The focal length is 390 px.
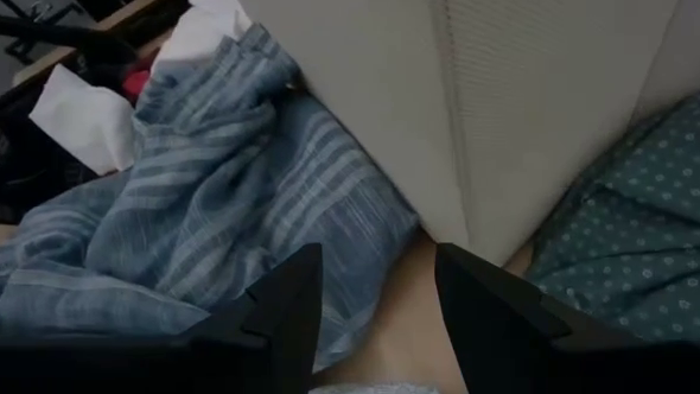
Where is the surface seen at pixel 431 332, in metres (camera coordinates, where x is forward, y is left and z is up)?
(0.232, -0.049, -0.081)

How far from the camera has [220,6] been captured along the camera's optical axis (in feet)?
1.434

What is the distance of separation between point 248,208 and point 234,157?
1.72 inches

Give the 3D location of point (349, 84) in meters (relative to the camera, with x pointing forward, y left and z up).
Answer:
(0.195, 0.000, 0.057)

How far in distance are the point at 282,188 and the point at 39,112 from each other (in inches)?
13.06

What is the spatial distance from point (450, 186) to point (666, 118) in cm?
15.1

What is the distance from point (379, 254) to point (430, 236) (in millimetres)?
51

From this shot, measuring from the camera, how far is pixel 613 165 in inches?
8.25

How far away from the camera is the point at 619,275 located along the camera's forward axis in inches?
7.22

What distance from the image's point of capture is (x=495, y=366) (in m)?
0.074

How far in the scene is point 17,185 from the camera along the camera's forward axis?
41.4cm

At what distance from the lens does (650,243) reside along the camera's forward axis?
180 millimetres

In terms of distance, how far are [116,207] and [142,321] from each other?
0.088 meters

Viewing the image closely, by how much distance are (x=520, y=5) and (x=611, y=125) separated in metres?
0.143

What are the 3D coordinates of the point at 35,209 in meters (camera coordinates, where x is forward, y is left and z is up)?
(0.308, 0.258, -0.010)

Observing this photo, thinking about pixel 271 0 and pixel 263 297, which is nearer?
pixel 263 297

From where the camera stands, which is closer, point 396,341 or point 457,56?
point 457,56

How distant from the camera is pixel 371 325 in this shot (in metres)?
0.246

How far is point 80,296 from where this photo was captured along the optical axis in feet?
0.690

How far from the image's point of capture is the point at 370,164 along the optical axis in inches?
9.97

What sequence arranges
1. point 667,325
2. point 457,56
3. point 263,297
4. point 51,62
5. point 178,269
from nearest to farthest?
point 263,297 → point 457,56 → point 667,325 → point 178,269 → point 51,62

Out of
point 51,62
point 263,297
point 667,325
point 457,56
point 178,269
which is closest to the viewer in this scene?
point 263,297

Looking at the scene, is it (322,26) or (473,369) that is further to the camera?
(322,26)
